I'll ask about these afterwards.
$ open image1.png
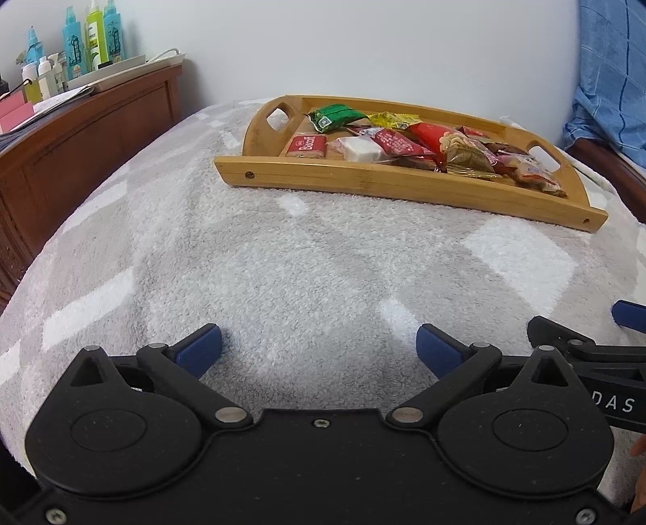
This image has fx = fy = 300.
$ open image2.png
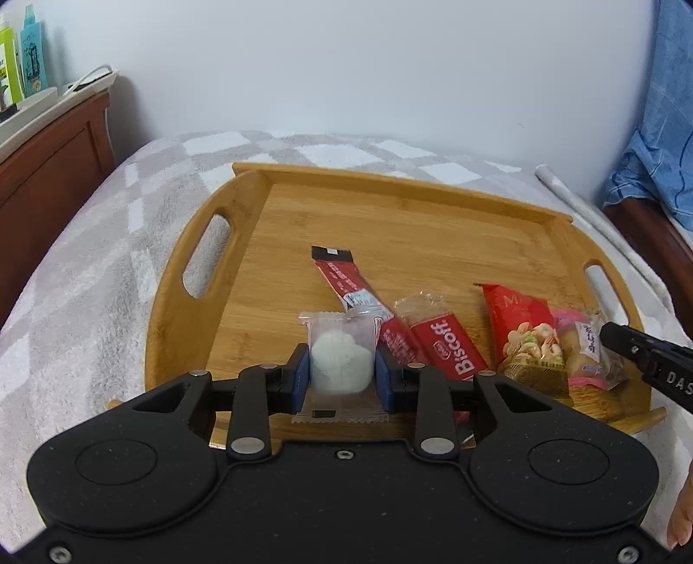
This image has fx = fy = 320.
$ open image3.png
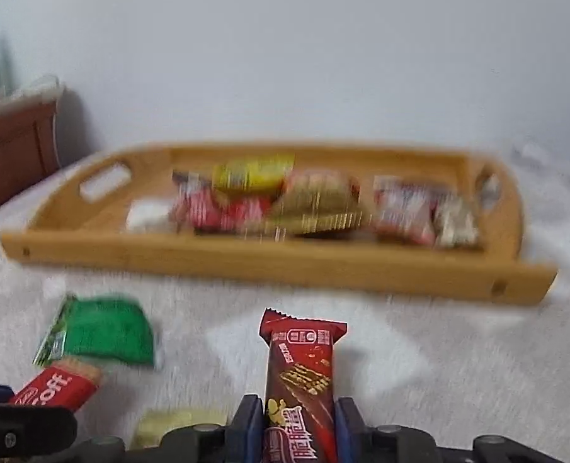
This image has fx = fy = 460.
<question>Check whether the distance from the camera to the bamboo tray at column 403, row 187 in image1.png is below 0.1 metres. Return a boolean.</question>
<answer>False</answer>
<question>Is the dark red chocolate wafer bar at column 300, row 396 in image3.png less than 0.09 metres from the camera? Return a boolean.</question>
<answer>False</answer>
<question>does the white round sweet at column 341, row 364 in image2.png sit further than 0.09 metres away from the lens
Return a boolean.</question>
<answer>True</answer>
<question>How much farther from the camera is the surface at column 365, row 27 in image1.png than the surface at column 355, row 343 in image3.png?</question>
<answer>0.270 metres</answer>
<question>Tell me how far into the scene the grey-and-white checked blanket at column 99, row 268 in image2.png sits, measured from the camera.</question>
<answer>0.226 metres</answer>
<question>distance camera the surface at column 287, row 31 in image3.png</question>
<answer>0.662 metres</answer>
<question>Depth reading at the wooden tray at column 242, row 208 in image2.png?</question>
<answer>0.252 metres</answer>
